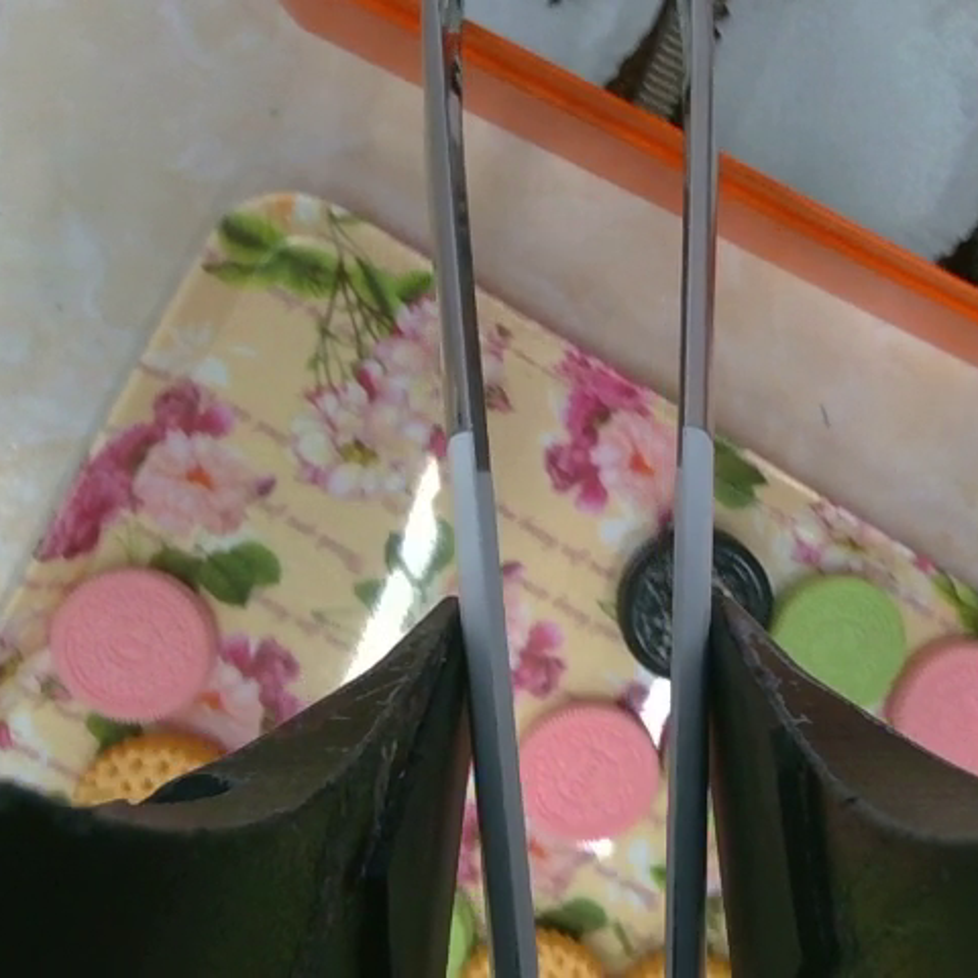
If the camera turned toward the pink cookie at (133,626) and badly overshot, from which edge of the view would the pink cookie at (133,626) leave, left or right? Return JSON.
Answer:
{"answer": "right"}
Someone behind the camera is looking at the green cookie at (836,622). Which way should they turn their head to see the pink cookie at (133,626), right or left? Return JSON.
Answer:
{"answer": "left"}
If someone looks at this photo as it is, which side, left or right, should they search for the green cookie at (836,622)? Return JSON.
Answer:
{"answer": "right"}
Where should a robot be, left or right of the orange cookie at (157,754), to pull it away from the side edge of the picture it's nearest? Return JSON.
Answer:
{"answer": "right"}
